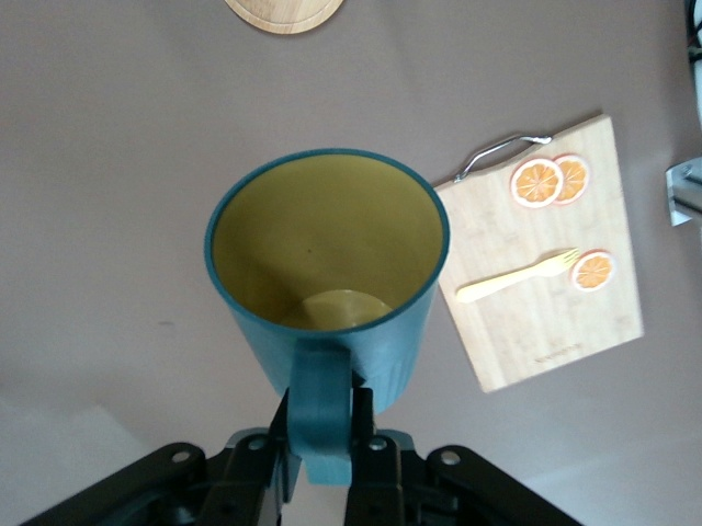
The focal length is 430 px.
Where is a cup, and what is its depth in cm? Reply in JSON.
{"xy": [327, 241], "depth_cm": 19.6}
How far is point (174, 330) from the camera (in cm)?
56.8
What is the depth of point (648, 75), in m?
0.456
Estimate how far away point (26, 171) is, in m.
0.460
